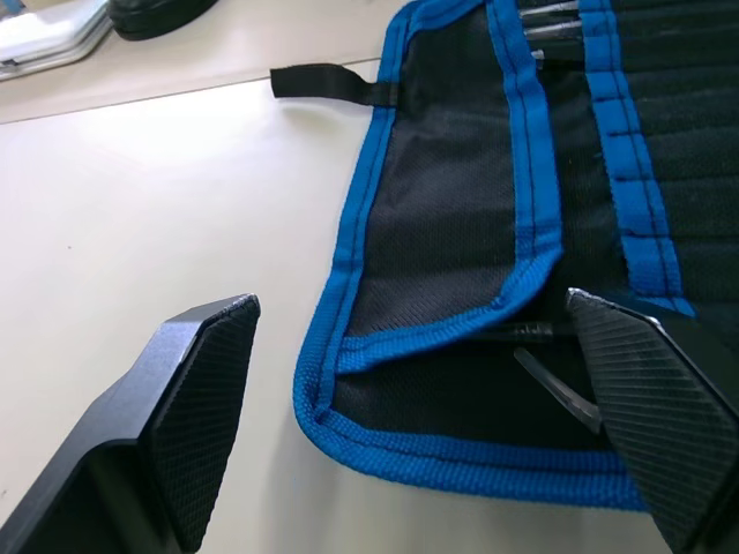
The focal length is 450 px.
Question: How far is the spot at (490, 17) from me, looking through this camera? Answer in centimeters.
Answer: About 18.4 cm

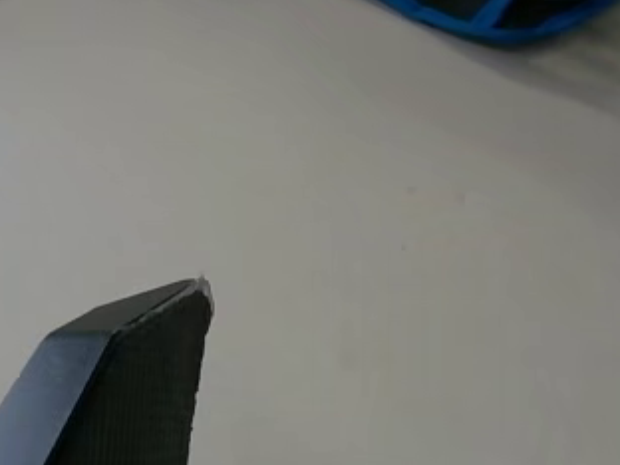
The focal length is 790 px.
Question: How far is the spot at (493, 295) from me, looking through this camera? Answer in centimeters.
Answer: About 22.6 cm

